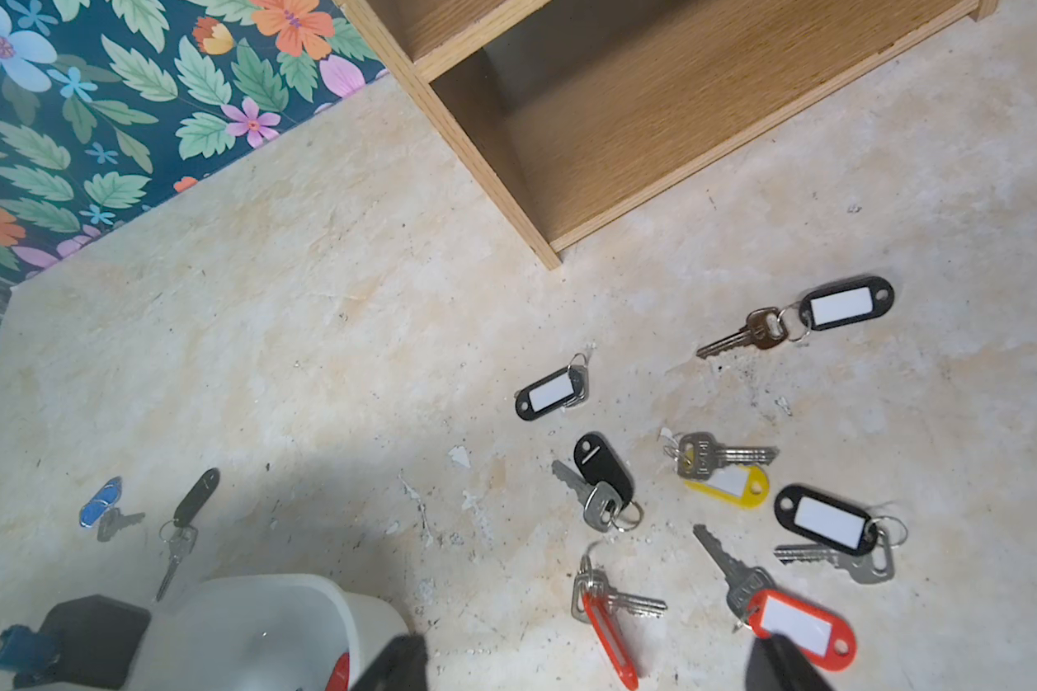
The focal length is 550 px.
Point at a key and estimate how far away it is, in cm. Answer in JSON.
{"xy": [763, 332], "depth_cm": 32.3}
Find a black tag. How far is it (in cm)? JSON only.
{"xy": [823, 518], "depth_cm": 27.4}
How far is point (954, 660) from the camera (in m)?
0.240
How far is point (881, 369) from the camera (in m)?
0.293
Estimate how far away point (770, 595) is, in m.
0.272
